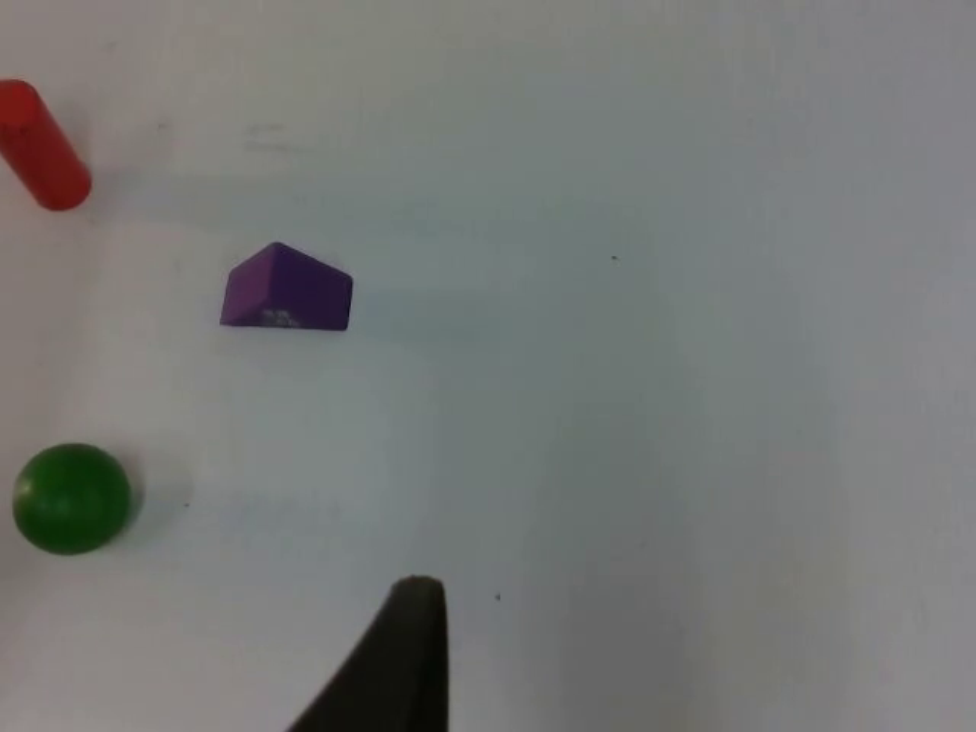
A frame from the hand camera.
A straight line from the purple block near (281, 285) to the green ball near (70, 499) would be 12.2 cm long.
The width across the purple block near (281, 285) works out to 3.6 cm.
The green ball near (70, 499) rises 3.8 cm from the work surface.
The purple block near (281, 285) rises 3.3 cm from the work surface.
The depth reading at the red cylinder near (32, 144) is 41.8 cm.
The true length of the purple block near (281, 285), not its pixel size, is 5.7 cm.
